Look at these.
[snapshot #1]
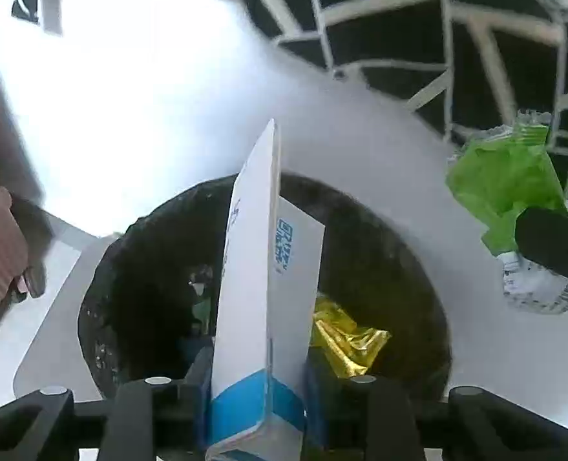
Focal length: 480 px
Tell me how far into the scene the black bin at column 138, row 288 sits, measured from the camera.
42.6 cm
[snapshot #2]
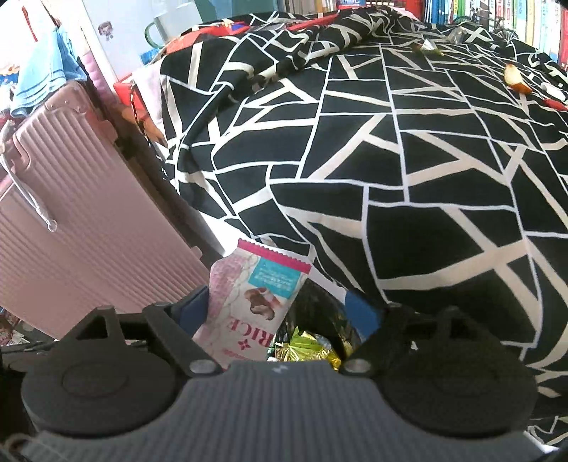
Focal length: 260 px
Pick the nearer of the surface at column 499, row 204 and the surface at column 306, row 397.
the surface at column 306, row 397
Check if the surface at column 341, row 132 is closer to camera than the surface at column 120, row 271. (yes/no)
yes
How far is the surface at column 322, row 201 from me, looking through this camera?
16.0 cm
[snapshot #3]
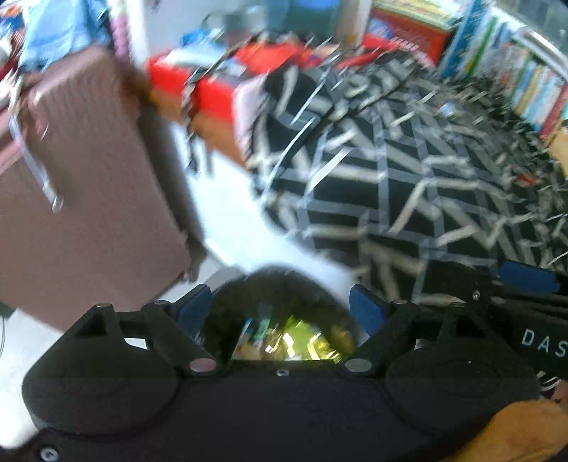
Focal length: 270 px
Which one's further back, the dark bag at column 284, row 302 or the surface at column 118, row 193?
the dark bag at column 284, row 302
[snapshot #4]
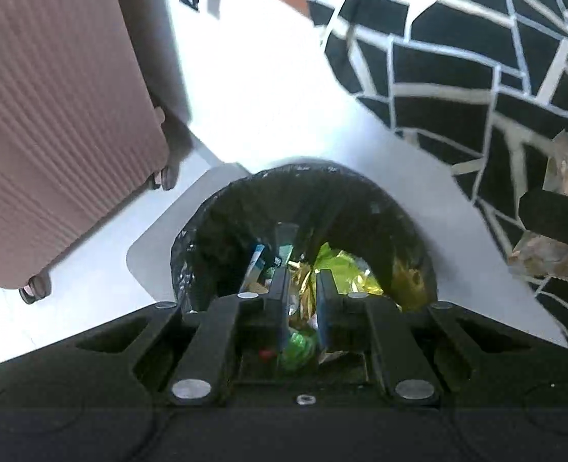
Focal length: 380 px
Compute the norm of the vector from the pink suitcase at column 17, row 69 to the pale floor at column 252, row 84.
31.7 cm
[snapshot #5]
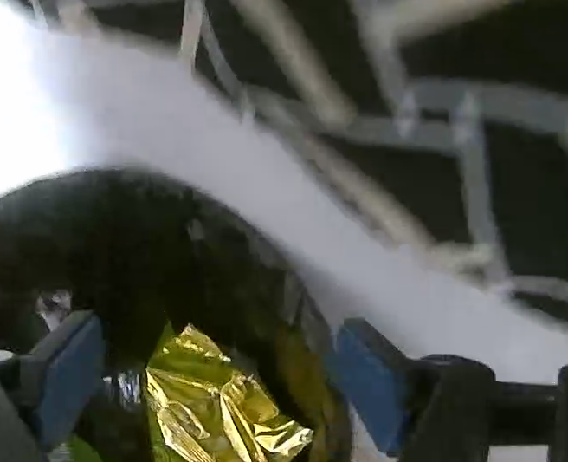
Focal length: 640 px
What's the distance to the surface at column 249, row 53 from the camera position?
19.6 cm
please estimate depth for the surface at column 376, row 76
16.7 cm
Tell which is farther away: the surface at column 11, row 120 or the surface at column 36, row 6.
the surface at column 11, row 120
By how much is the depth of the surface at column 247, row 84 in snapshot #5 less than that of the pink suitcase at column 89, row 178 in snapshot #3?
17.5 cm
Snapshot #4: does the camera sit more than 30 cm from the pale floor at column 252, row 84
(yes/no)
yes
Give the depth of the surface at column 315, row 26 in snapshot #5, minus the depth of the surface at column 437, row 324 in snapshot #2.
9.7 cm
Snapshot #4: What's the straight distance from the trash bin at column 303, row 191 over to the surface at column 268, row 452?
45.7 cm
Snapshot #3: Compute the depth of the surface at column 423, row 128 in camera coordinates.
36.5 cm
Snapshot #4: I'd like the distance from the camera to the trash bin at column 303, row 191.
49.7 cm
